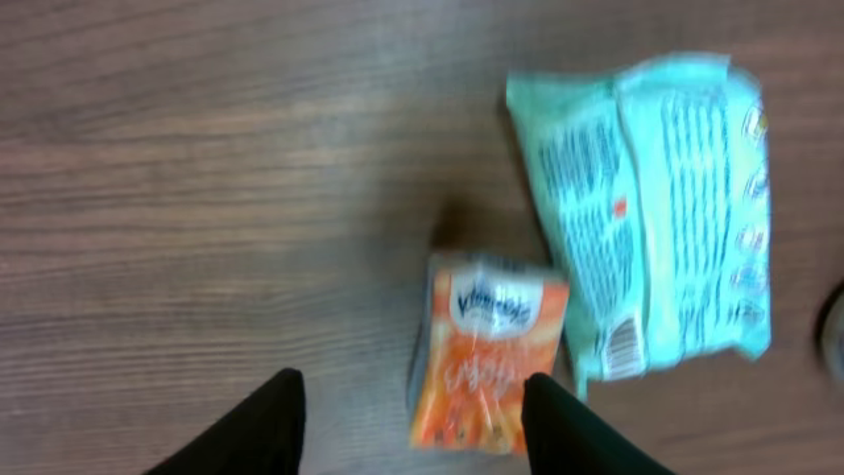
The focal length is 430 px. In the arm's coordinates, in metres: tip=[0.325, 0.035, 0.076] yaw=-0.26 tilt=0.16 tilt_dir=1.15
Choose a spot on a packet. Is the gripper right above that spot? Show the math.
Packet: pixel (496, 298)
Going straight down, the gripper lands at: (414, 266)
Offset right in the picture ~ 0.026 m
Offset up in the picture ~ 0.002 m
Picture right, in the arm's axes = (cos(yaw), sin(yaw)) = (cos(-0.26), sin(-0.26)) = (0.966, -0.257)
Picture up, in the arm's axes = (-sin(yaw), cos(yaw)) = (0.257, 0.966)
Move = offset right * picture right + offset up * picture up = 0.026 * (0.966, -0.257) + 0.002 * (0.257, 0.966) = (0.026, -0.005) m
New position = tip + move = (0.325, 0.035) + (0.026, -0.005) = (0.351, 0.030) m
Distance to move = sqrt(0.026**2 + (-0.005)**2) = 0.026 m
Lined up (within 0.02 m)? 0.026 >= 0.02, so no
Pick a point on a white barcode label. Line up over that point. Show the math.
White barcode label: pixel (623, 350)
Going straight down, the gripper lands at: (414, 266)
Offset right in the picture ~ 0.079 m
Offset up in the picture ~ -0.026 m
Picture right, in the arm's axes = (cos(yaw), sin(yaw)) = (cos(-0.26), sin(-0.26)) = (0.966, -0.257)
Picture up, in the arm's axes = (-sin(yaw), cos(yaw)) = (0.257, 0.966)
Move = offset right * picture right + offset up * picture up = 0.079 * (0.966, -0.257) + (-0.026) * (0.257, 0.966) = (0.070, -0.045) m
New position = tip + move = (0.325, 0.035) + (0.070, -0.045) = (0.395, -0.010) m
Distance to move = sqrt(0.070**2 + (-0.045)**2) = 0.083 m
Already lined up (within 0.02 m)? 0.083 >= 0.02, so no
